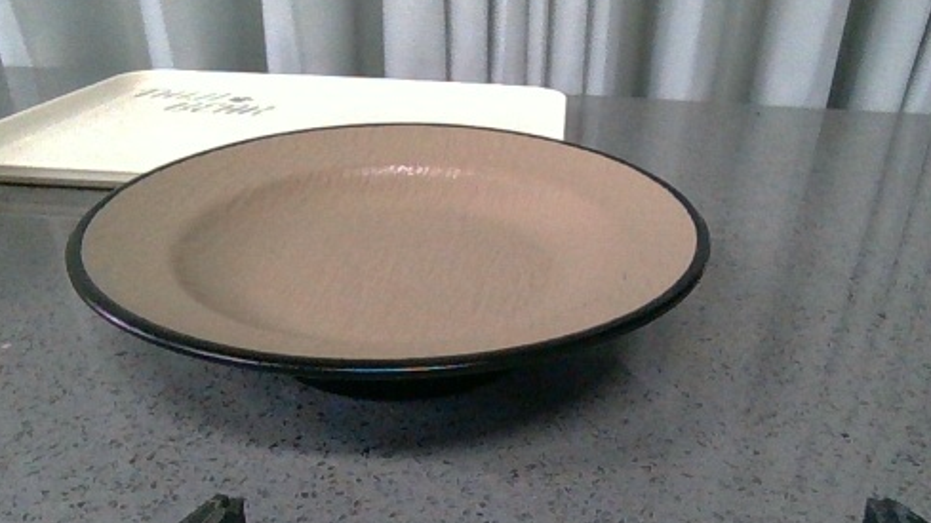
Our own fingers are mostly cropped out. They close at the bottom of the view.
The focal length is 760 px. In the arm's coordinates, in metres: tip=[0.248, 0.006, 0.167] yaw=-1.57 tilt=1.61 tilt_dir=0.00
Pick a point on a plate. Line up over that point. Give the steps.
Plate: pixel (355, 255)
Going straight down, the gripper lands: below the picture
Error right in the picture: about -0.060 m
Error up in the picture: about 0.217 m
Picture right, in the arm's axes = (cos(yaw), sin(yaw)) = (cos(-1.57), sin(-1.57)) = (0.001, -1.000)
Picture up, in the arm's axes = (-sin(yaw), cos(yaw)) = (1.000, 0.001)
Move = error right * picture right + error up * picture up = -0.060 * (0.001, -1.000) + 0.217 * (1.000, 0.001) = (0.217, 0.060) m
New position = tip + move = (0.248, 0.006) + (0.217, 0.060) = (0.465, 0.066) m
Length of the move = sqrt(0.217^2 + 0.060^2) = 0.225 m
Lined up before moving (within 0.02 m)? 0.225 >= 0.02, so no
